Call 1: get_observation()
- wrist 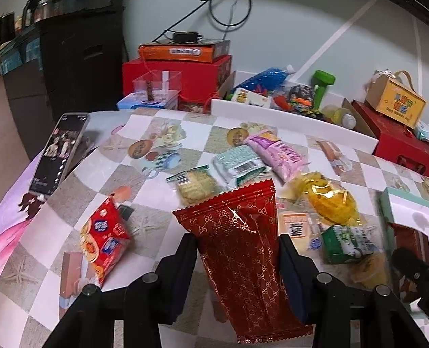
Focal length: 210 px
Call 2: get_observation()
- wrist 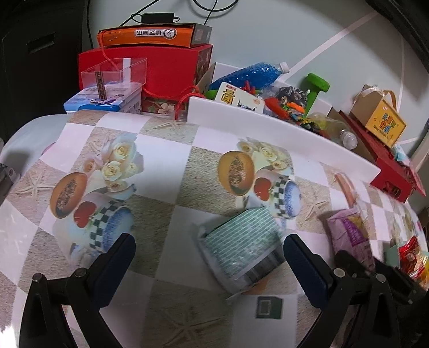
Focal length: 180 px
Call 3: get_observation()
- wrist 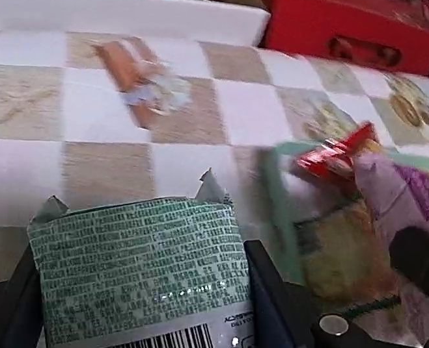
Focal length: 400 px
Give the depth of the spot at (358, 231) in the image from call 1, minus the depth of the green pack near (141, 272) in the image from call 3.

111 mm

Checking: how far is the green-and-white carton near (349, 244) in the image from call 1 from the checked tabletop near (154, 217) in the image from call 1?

~231 mm

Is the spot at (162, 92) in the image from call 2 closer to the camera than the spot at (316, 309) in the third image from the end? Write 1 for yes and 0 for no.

0

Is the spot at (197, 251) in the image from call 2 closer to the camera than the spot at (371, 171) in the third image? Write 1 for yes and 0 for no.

1

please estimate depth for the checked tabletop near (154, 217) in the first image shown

~247 mm

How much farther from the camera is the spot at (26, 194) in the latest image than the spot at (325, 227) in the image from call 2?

57 mm

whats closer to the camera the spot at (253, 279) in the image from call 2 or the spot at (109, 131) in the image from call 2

The spot at (253, 279) in the image from call 2

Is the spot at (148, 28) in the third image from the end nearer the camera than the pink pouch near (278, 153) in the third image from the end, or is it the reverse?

The pink pouch near (278, 153) in the third image from the end

